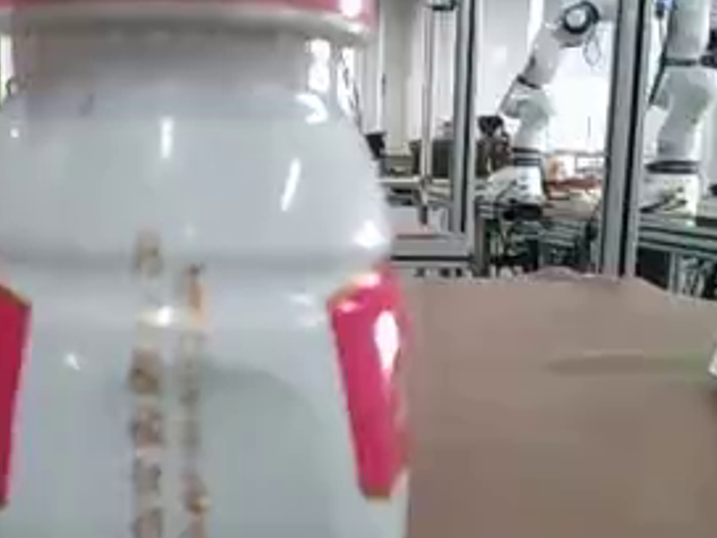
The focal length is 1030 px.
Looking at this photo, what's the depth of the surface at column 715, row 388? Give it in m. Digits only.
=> 0.78
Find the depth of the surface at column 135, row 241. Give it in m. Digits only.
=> 0.09
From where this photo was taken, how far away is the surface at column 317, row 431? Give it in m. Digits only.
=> 0.09
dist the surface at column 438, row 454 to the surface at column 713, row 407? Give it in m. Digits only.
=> 0.24
